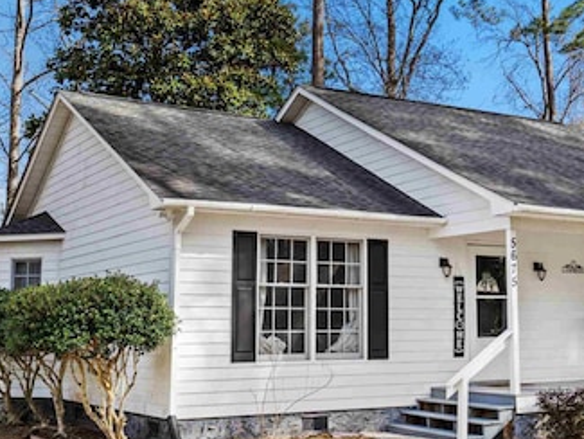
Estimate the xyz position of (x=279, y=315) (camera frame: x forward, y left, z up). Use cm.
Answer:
(1009, 14, -111)

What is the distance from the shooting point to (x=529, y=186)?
422 inches

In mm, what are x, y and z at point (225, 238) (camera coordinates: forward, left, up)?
(9741, 726, -210)

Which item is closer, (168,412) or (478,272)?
(168,412)

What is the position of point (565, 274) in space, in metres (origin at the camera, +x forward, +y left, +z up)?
(12.03, -3.88, -0.78)

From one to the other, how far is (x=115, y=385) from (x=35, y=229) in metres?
3.89

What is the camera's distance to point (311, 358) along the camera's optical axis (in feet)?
33.4

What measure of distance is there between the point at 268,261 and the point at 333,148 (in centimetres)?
377

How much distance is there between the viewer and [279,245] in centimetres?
1013

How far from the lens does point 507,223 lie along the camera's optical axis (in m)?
9.78

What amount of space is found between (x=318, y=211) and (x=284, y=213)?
42cm

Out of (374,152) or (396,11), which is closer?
(374,152)

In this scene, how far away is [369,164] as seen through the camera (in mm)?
12453

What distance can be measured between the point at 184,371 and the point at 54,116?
5.13m

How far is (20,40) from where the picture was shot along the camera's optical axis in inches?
739

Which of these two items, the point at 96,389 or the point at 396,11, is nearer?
the point at 96,389

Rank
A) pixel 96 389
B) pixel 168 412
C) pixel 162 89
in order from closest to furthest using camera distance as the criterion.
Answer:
pixel 168 412 < pixel 96 389 < pixel 162 89

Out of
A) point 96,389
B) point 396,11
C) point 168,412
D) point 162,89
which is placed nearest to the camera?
point 168,412

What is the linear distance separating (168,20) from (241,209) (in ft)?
41.2

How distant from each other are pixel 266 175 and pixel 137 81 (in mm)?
11147

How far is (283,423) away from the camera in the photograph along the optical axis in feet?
32.6

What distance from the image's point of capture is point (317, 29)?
22137mm

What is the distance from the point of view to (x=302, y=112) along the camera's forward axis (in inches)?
562
